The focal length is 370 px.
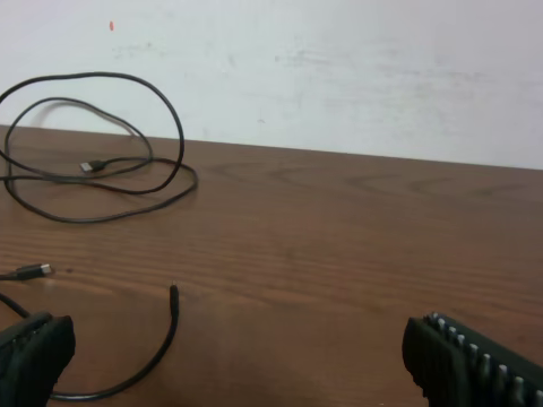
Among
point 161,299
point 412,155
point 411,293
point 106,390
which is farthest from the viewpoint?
point 412,155

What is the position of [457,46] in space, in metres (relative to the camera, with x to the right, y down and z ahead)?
(0.269, -0.228, 0.554)

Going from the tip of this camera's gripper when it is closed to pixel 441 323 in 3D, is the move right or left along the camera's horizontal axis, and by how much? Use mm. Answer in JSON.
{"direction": "right", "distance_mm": 48}

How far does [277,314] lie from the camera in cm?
31.5

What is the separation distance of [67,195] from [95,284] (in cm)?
16.6

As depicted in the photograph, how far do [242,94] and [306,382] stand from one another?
1.421 ft

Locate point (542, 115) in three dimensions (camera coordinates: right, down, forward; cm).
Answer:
(42.8, -13.9, 61.5)

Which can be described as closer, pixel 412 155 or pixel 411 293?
pixel 411 293

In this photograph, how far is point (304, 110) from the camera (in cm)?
58.8

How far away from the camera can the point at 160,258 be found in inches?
13.97

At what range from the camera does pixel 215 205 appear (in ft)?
1.474

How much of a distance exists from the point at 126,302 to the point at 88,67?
0.407 meters

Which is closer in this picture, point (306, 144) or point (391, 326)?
point (391, 326)

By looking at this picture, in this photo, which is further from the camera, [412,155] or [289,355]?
[412,155]

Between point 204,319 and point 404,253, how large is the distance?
0.760 ft

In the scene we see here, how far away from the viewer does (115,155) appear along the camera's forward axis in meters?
0.527

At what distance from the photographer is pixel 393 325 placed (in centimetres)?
32.3

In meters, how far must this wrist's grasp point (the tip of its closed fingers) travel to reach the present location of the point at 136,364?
0.202

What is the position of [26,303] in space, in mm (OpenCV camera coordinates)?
(-203, 83, 287)

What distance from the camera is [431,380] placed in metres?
0.086

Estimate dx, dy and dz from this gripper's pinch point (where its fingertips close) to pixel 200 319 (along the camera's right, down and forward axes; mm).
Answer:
(-50, 62, 204)

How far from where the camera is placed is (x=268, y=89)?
569mm

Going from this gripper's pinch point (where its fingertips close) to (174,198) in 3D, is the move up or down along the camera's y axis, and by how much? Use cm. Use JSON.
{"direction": "up", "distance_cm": 4.0}

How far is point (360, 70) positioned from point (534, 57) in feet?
0.831

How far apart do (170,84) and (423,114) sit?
0.402m

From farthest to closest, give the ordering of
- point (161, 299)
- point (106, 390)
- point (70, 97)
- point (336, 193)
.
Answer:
point (70, 97)
point (336, 193)
point (161, 299)
point (106, 390)

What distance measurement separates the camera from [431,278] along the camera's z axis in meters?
0.381
